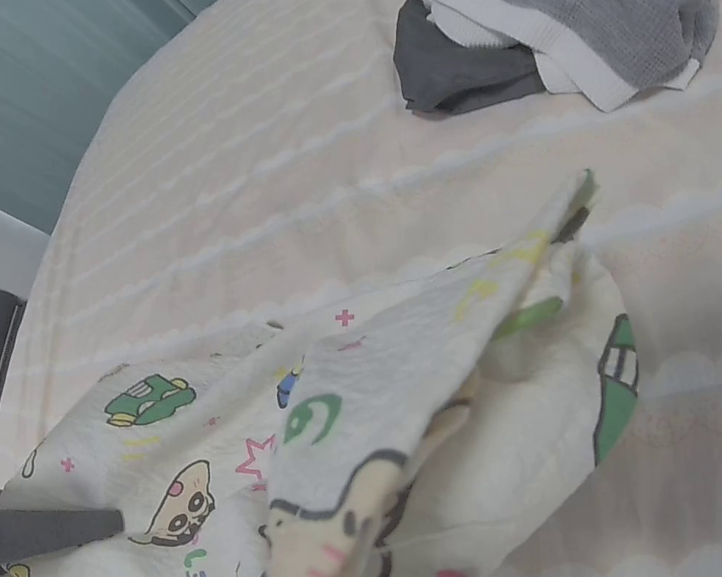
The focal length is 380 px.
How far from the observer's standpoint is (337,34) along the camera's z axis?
0.398 m

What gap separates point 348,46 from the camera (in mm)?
370

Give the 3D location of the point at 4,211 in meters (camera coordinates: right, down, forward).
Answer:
(-2.107, -0.529, 1.693)

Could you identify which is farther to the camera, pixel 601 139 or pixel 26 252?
pixel 26 252

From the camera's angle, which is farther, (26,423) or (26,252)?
(26,252)

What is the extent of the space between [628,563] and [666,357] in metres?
0.085

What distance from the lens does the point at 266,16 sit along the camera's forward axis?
582mm

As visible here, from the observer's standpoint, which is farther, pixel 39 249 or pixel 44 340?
pixel 39 249

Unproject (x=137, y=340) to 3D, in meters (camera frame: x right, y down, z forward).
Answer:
(-0.224, 0.050, 0.341)

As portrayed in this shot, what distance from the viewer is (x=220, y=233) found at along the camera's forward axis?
0.336 meters

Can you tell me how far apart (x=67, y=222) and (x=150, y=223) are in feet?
1.700

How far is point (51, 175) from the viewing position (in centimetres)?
163.0

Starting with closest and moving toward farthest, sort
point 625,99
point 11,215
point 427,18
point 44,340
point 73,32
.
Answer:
point 625,99 → point 427,18 → point 44,340 → point 73,32 → point 11,215

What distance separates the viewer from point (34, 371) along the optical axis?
1.637 ft

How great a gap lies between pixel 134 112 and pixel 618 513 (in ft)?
3.516

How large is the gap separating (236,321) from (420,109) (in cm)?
20.0

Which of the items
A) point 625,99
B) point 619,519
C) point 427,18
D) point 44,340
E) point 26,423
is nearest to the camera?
point 619,519

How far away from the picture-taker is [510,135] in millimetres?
222

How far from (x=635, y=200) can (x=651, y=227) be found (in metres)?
0.017

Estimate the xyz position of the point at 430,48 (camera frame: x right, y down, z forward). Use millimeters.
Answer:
(53, -177, 259)

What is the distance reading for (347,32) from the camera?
1.274ft

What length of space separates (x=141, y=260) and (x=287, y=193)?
228 millimetres

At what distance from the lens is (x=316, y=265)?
25.5cm
